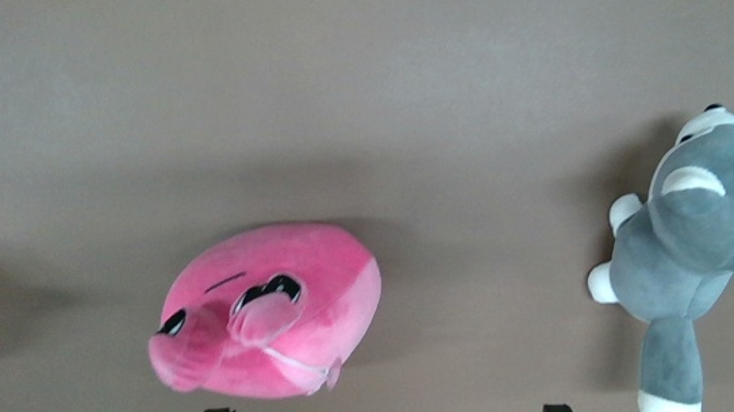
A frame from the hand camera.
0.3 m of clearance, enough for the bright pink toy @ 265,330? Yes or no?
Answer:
Yes
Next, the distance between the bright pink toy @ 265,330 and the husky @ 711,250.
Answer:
Best guess: 32.8 cm.
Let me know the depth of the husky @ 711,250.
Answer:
Around 39.4 cm.
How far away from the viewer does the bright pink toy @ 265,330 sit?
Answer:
That's 33.4 cm.
